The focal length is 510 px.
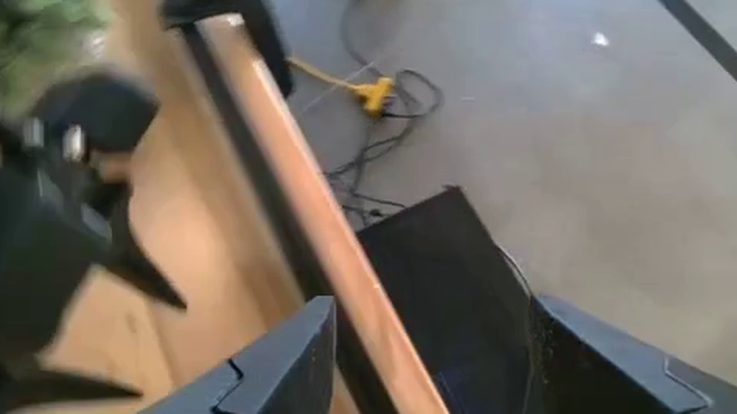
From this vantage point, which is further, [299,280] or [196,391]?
[299,280]

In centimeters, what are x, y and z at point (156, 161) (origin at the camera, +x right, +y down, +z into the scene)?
(-15.8, -3.4, 38.3)

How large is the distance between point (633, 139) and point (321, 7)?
100.7cm

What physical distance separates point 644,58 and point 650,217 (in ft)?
1.70

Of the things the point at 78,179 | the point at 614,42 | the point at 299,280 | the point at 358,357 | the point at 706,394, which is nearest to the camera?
the point at 706,394

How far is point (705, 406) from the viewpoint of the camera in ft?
0.19

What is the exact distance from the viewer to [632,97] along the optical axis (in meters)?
1.42

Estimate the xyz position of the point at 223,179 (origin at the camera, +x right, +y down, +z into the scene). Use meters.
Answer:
(-0.106, -0.020, 0.375)

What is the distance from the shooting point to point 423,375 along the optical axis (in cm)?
30.6

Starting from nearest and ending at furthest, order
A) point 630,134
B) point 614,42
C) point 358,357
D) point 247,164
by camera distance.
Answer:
point 358,357 → point 247,164 → point 630,134 → point 614,42

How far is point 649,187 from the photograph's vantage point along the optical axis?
1.30 metres

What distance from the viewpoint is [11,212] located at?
15.6cm

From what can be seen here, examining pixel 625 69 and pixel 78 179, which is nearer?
pixel 78 179

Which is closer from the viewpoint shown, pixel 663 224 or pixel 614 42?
pixel 663 224

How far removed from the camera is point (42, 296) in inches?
6.44

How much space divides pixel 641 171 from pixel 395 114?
68.1 cm

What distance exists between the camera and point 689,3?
1554mm

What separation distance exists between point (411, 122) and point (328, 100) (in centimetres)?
24.5

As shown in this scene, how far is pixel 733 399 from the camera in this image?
2.34 inches

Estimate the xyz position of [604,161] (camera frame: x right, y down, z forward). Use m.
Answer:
(0.636, -0.123, 1.335)

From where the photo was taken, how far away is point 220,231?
358mm

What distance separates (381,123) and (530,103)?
0.43 meters

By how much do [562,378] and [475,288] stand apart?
744 mm
